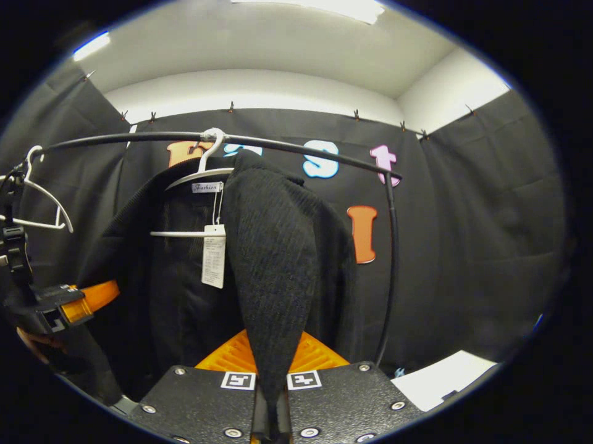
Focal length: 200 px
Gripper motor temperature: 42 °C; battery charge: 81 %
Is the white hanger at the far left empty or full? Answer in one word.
Empty
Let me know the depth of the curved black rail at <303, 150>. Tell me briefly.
About 37 cm from the camera.
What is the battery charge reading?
The battery charge is 81 %.
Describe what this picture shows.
A fisheye view shows a dark garment with a white tag on a white hanger, hung from a black rail in a space lined with black curtains, with orange gripper parts in the foreground.
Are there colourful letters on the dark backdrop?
Yes, several colourful letters are fixed to the dark backdrop.
